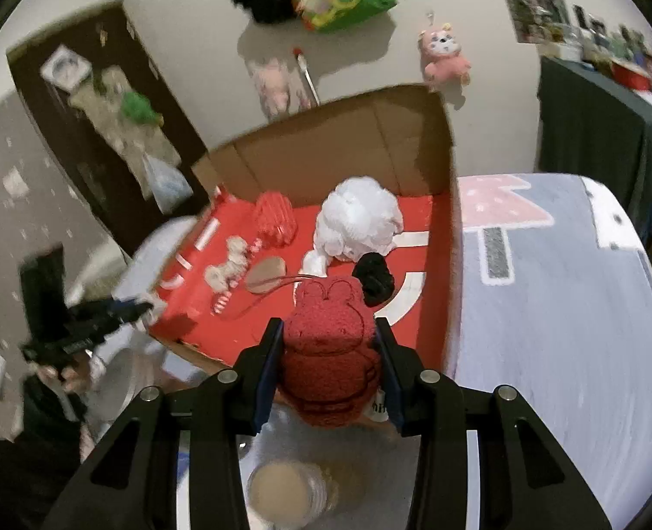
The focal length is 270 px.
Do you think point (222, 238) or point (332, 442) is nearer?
point (332, 442)

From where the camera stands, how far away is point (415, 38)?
0.705 meters

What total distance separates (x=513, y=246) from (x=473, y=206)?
7.3 cm

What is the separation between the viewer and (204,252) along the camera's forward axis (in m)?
0.375

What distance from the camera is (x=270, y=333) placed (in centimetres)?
10.3

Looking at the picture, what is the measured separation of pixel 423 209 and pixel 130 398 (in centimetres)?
32.3

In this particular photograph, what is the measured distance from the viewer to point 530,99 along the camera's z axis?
0.693 metres

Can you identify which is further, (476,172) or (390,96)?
(476,172)

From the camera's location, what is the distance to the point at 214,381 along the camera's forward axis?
0.236 feet

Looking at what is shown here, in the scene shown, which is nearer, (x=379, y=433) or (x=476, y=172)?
(x=379, y=433)

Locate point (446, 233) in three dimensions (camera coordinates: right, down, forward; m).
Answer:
(0.118, -0.031, 0.241)

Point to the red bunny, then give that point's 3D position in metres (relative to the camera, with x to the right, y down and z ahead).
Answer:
(328, 349), at (0.001, 0.031, 0.095)

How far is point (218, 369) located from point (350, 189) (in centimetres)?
20.9

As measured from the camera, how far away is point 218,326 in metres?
0.297

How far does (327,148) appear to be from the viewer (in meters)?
0.303

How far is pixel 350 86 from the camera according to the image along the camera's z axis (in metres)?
0.965

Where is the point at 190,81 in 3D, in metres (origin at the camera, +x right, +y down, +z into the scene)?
(-0.768, -1.025, 1.096)

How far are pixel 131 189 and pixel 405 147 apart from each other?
133.9 centimetres
